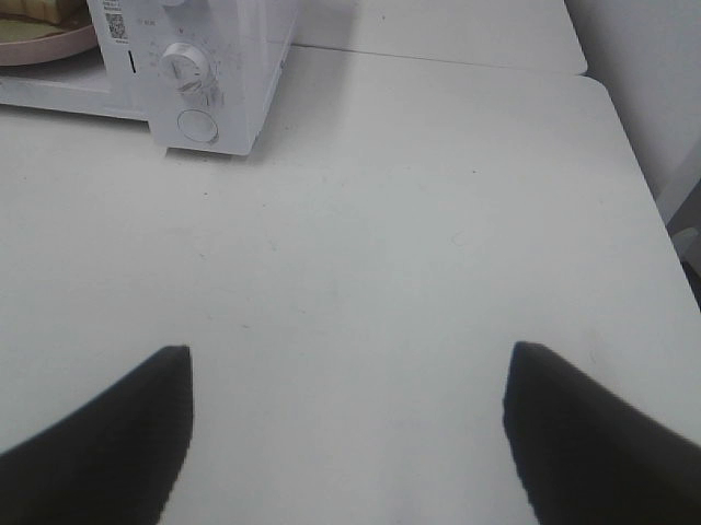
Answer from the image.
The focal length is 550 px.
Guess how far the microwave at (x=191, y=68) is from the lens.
44.0 cm
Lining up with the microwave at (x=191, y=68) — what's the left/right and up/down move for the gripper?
12.0 cm left, 4.5 cm up
